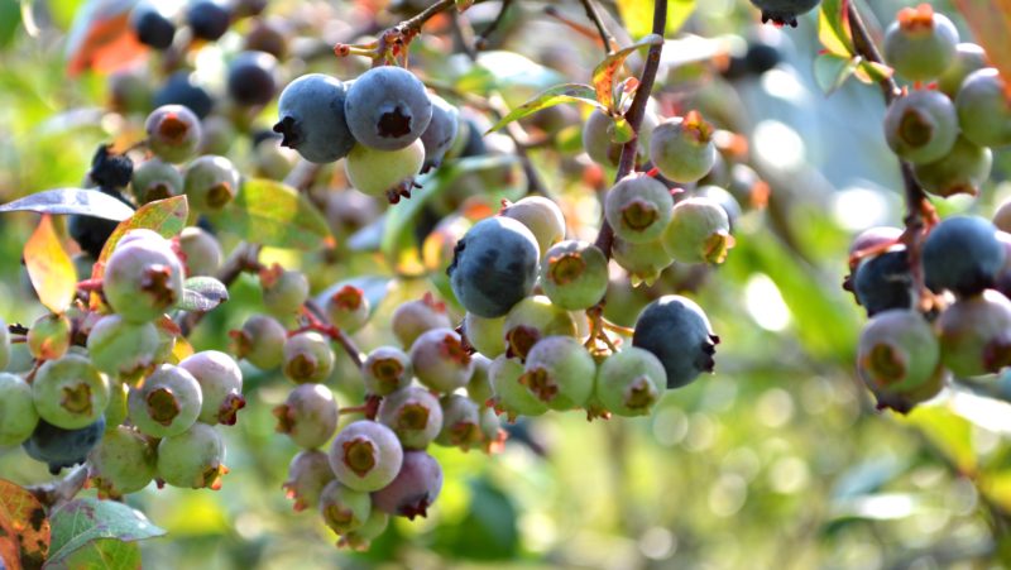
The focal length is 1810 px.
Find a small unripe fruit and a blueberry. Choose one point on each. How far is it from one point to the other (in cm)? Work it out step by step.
Small unripe fruit: pixel (70, 392), depth ≈ 24.6 cm
Blueberry: pixel (494, 266), depth ≈ 25.4 cm
Gap across the image ≈ 6.0 cm
Depth gap = 25.4 - 24.6 = 0.8 cm
Distance = sqrt(gap across the image^2 + depth gap^2) = sqrt(6.0^2 + 0.8^2) = 6.1 cm
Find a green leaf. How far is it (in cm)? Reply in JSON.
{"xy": [274, 216], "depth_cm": 33.7}
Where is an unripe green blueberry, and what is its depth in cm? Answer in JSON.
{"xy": [143, 279], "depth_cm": 23.9}
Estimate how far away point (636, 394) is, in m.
0.250
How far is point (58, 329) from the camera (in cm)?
24.6
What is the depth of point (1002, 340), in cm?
23.0
